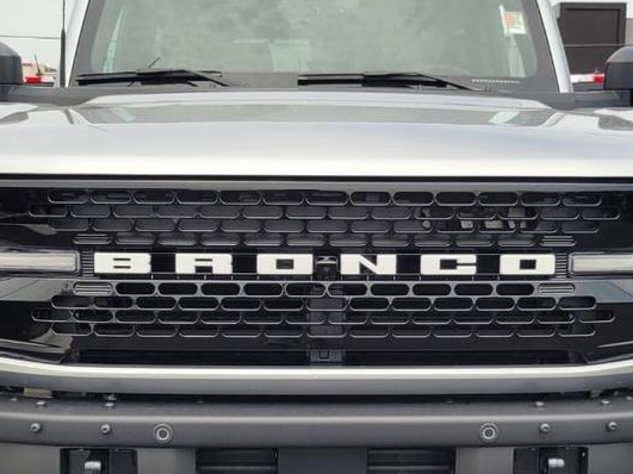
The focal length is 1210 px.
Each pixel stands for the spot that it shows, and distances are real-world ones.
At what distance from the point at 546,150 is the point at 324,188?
49 cm

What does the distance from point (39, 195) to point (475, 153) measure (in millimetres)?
912

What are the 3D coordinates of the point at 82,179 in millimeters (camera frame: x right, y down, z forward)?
(-481, -118, 2499)

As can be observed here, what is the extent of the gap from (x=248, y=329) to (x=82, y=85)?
5.45 feet

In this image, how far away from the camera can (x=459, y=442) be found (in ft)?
7.93

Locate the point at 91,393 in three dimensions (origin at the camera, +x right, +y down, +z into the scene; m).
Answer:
(-0.46, 0.32, 2.47)

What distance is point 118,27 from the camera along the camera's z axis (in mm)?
4153

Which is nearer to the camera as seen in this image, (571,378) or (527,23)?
(571,378)

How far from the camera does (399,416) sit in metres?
2.43

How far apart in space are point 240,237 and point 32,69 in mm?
10112

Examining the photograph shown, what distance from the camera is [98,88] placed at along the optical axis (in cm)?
358

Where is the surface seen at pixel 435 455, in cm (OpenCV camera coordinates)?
(25, 46, 250)

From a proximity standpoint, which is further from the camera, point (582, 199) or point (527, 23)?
point (527, 23)

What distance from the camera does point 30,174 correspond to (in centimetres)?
252

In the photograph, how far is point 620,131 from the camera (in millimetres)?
2775

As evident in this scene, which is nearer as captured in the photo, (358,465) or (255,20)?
(358,465)

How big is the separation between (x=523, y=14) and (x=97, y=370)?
2351 mm

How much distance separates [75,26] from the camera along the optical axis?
13.7 feet

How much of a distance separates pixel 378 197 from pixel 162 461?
0.70 m

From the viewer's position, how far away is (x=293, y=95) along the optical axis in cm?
327

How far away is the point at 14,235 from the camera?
252 cm
